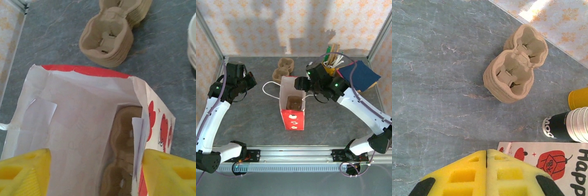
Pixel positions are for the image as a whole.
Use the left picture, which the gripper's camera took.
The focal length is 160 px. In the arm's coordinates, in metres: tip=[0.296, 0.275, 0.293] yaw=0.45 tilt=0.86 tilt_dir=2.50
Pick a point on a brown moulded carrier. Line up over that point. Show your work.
Brown moulded carrier: pixel (121, 163)
Where the gripper would land: (160, 146)
Error right in the image ≈ -0.071 m
Error up in the image ≈ -0.032 m
Image right, in the arm's axes = (cos(yaw), sin(yaw)) = (cos(0.45), sin(0.45)) = (0.900, 0.435)
Image up, in the arm's axes = (-sin(yaw), cos(yaw)) = (-0.435, 0.900)
Move = error right · image right + error up · image up = -0.071 · (0.900, 0.435) + (-0.032) · (-0.435, 0.900) = (-0.050, -0.060) m
New position = tip + move = (0.296, 0.275) + (-0.050, -0.060) = (0.246, 0.215) m
Distance to move = √((-0.050)² + (-0.060)²) = 0.078 m
Already lined up (within 0.02 m)? 0.078 ≥ 0.02, so no
